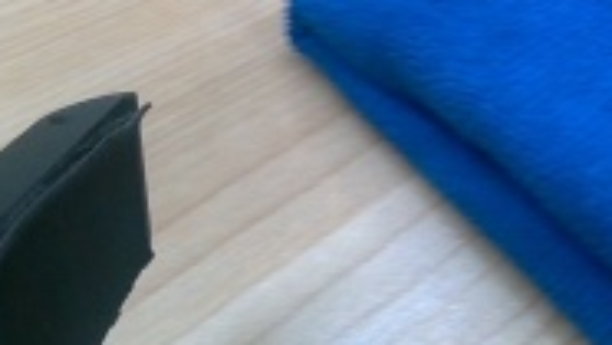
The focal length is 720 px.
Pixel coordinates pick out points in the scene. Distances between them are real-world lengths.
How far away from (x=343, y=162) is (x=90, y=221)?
80 millimetres

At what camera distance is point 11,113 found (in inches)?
6.58

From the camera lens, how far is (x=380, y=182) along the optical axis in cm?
15.1

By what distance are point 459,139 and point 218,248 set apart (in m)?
0.053

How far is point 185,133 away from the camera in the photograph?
0.527 ft

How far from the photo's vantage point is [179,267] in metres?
0.146

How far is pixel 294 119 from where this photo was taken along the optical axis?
16.0cm

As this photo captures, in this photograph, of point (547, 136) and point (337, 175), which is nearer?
point (547, 136)

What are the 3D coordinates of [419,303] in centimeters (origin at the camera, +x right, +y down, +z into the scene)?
(2.2, 2.5, 13.8)

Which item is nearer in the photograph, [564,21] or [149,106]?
[564,21]

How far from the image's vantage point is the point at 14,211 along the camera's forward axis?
6.9 centimetres

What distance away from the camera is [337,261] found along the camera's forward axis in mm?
143

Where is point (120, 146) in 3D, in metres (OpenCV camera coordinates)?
(-0.021, -0.003, 0.085)

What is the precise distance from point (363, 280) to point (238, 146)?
4.1cm

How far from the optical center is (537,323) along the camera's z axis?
0.440ft

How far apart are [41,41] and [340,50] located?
0.246 feet

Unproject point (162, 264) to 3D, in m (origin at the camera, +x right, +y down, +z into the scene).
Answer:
(-0.028, 0.018, 0.147)

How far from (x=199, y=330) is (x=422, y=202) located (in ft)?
0.164

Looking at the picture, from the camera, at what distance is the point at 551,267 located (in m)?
0.134

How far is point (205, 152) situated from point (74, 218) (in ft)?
0.268
